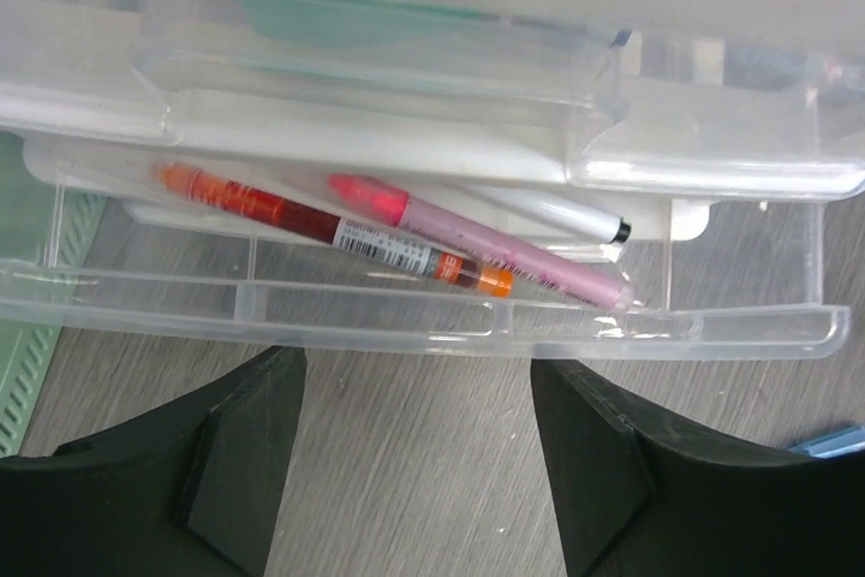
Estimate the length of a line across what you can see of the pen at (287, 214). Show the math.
Real size ≈ 11.8 cm
Opposite edges: (153, 170), (510, 289)
Size in the image = √((510 − 153)² + (289 − 170)²) = 376 px
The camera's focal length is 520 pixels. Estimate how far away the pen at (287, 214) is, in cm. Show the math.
Distance from the camera = focal length × real size ÷ size in the image = 520 × 11.8 ÷ 376 = 16.3 cm
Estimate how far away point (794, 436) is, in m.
0.268
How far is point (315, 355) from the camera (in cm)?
24.1
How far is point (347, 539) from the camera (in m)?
0.238
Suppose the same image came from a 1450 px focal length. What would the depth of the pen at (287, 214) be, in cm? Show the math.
Distance from the camera = focal length × real size ÷ size in the image = 1450 × 11.8 ÷ 376 = 45.5 cm
